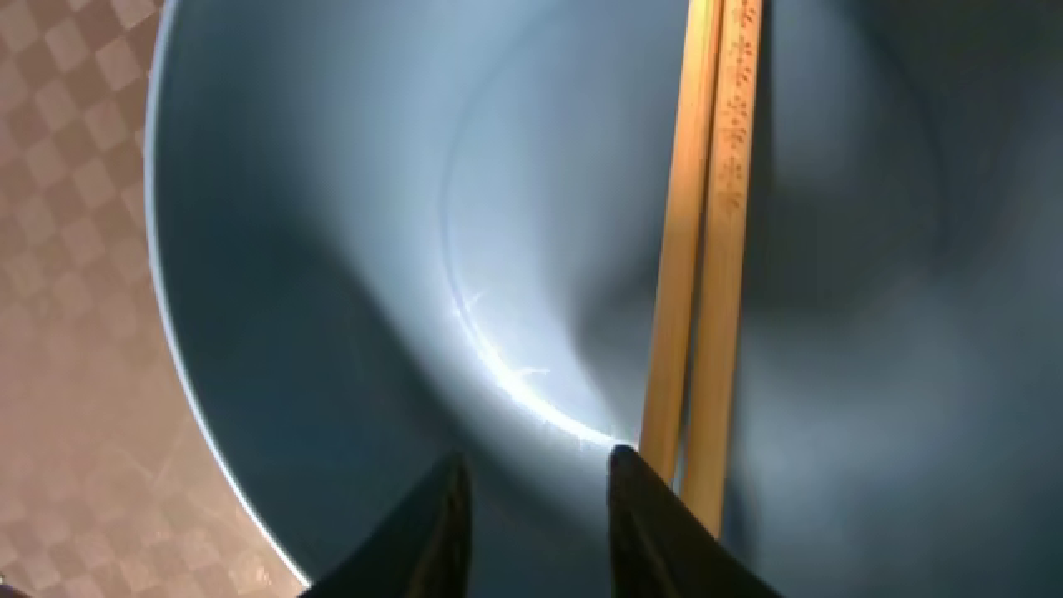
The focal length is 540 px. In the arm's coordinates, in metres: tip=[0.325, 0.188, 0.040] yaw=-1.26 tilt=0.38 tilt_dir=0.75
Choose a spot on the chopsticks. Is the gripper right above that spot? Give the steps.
Chopsticks: at (706, 249)
Spot straight below the gripper: (556, 415)
Error right in the picture ≈ 0.034 m
Error up in the picture ≈ 0.043 m
Picture right, in the arm's axes = (cos(yaw), sin(yaw)) = (cos(-1.26), sin(-1.26)) = (0.306, -0.952)
Picture up, in the arm's axes = (-sin(yaw), cos(yaw)) = (0.952, 0.306)
Move = error right × picture right + error up × picture up = 0.034 × (0.306, -0.952) + 0.043 × (0.952, 0.306) = (0.051, -0.019) m
Goal = tip + move = (0.325, 0.188) + (0.051, -0.019) = (0.376, 0.169) m
Length of the move = √(0.051² + (-0.019)²) = 0.054 m
Lined up (within 0.02 m)? 0.054 ≥ 0.02, so no
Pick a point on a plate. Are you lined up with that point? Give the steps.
Plate: at (416, 216)
Spot straight below the gripper: (556, 415)
Error right in the picture ≈ -0.035 m
Error up in the picture ≈ 0.051 m
Picture right, in the arm's axes = (cos(yaw), sin(yaw)) = (cos(-1.26), sin(-1.26)) = (0.306, -0.952)
Picture up, in the arm's axes = (-sin(yaw), cos(yaw)) = (0.952, 0.306)
Move = error right × picture right + error up × picture up = -0.035 × (0.306, -0.952) + 0.051 × (0.952, 0.306) = (0.038, 0.049) m
Goal = tip + move = (0.325, 0.188) + (0.038, 0.049) = (0.363, 0.237) m
Length of the move = √(0.038² + 0.049²) = 0.062 m
Lined up (within 0.02 m)? 0.062 ≥ 0.02, so no
